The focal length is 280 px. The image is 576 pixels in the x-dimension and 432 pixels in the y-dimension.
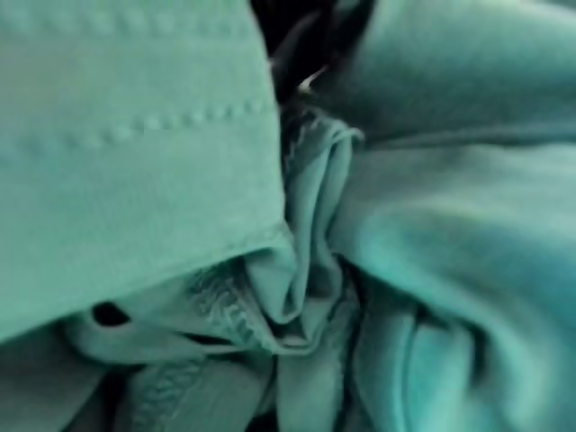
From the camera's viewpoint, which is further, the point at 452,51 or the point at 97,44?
the point at 452,51

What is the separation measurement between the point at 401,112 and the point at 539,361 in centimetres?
6.0

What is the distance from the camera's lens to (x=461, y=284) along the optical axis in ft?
0.188

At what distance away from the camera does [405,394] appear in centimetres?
6.0

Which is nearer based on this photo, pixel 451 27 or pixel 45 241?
pixel 45 241

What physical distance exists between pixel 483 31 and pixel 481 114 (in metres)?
0.017

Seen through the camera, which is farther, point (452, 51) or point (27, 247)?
point (452, 51)

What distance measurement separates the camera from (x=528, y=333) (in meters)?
0.055

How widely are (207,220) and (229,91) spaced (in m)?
0.023

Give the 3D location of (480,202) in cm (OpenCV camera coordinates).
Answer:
(4.1, -0.5, 5.7)

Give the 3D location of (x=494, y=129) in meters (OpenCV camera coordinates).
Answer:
(0.052, -0.024, 0.067)

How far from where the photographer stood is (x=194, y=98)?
1.91 inches

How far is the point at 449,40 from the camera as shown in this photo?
0.064 m

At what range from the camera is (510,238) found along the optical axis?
0.173 ft

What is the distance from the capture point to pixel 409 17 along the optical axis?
6.5cm

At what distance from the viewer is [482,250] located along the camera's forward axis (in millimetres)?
55

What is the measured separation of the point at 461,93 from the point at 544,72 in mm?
16

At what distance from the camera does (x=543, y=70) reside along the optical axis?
0.060m

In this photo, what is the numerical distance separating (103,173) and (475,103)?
0.079 metres

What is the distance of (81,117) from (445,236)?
66mm

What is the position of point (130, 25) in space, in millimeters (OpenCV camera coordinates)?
(-20, -29, 41)
